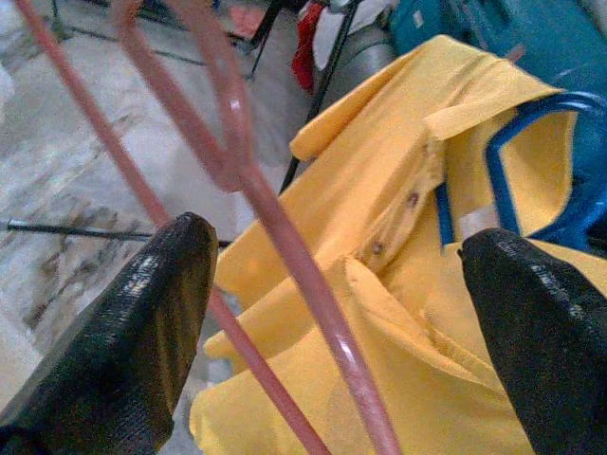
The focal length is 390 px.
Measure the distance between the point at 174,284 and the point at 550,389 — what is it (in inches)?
2.80

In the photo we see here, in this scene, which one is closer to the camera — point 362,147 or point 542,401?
point 542,401

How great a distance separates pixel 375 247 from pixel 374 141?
0.354 ft

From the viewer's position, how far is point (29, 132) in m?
0.875

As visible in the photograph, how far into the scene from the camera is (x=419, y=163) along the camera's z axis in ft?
0.964

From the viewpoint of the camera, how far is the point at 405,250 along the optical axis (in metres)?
0.300

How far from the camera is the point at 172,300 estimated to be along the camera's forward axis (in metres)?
0.070

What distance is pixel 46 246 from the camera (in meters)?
0.775

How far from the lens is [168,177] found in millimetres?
958

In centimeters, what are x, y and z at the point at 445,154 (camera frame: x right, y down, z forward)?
(10.2, -4.9, 27.6)

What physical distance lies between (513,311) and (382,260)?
0.229 meters

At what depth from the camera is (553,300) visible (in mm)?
68

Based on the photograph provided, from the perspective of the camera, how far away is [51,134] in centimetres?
89.1

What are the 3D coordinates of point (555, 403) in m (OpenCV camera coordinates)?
(0.045, 0.032, 0.068)

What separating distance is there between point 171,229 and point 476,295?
75mm

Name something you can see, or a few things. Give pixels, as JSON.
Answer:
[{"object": "bare pink hanger", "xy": [276, 238]}]

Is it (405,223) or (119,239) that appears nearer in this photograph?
(405,223)

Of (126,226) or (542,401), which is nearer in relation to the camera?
(542,401)
